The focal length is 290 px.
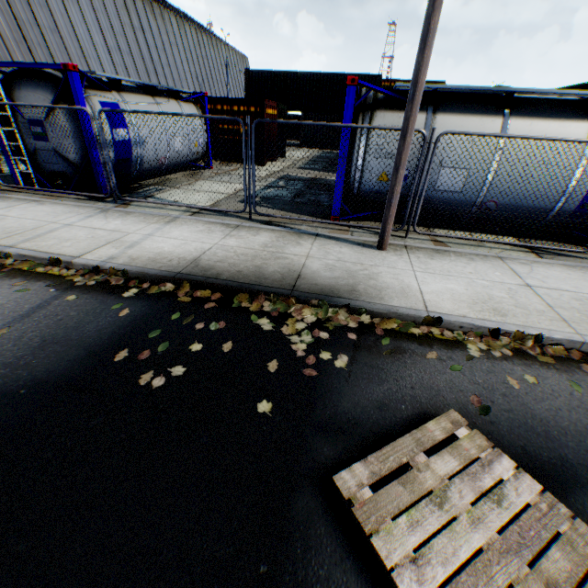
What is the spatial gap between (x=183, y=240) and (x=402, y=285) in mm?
4232

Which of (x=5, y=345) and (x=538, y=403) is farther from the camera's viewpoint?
(x=5, y=345)

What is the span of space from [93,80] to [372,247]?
8322 mm

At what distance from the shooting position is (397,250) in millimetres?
6059

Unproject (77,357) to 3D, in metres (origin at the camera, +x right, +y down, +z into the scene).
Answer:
(-2.37, 0.70, 3.23)

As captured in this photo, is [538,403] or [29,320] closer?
[538,403]

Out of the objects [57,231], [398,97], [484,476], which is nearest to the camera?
[484,476]

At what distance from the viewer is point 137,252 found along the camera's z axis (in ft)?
17.2

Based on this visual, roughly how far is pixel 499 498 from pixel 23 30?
28985mm

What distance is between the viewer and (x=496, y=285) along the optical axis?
4.91m

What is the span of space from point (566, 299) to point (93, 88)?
38.0 feet

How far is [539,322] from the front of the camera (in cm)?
398

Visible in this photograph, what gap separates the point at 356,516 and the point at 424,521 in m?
0.44

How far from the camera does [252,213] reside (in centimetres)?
781

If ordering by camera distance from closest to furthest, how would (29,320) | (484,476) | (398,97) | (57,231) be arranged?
(484,476) → (29,320) → (57,231) → (398,97)

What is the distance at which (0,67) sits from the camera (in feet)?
23.9

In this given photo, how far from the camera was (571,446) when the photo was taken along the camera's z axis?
2.63 m

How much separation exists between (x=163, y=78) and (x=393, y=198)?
3503 centimetres

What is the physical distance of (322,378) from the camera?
3170mm

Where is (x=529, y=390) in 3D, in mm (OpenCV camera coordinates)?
(2555, 1041, 3188)

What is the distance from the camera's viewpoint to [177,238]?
19.5ft

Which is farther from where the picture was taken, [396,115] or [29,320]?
[396,115]

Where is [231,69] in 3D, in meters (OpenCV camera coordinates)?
(-9.60, -34.76, 45.50)
